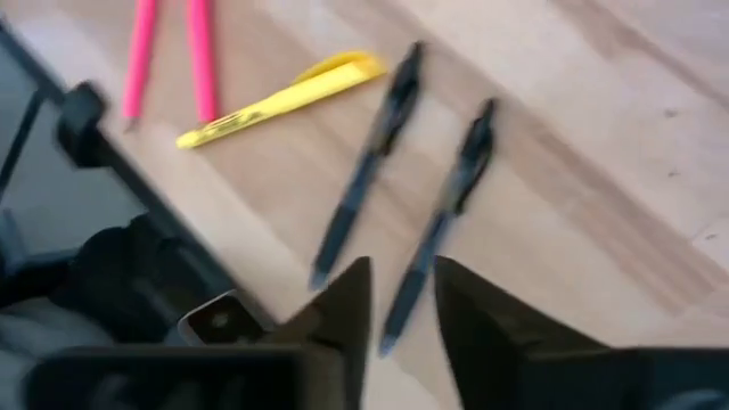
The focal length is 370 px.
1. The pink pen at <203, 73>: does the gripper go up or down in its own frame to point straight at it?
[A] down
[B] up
[B]
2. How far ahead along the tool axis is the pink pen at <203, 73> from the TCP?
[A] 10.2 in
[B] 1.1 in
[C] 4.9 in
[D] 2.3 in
[C]
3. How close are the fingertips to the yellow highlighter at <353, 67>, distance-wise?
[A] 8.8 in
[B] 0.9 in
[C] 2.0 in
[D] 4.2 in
[D]
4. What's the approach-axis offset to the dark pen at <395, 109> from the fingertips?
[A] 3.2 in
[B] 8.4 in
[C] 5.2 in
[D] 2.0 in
[A]
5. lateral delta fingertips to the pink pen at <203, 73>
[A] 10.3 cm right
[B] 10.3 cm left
[B]
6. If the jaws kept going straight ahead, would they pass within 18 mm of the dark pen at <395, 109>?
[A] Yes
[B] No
[B]
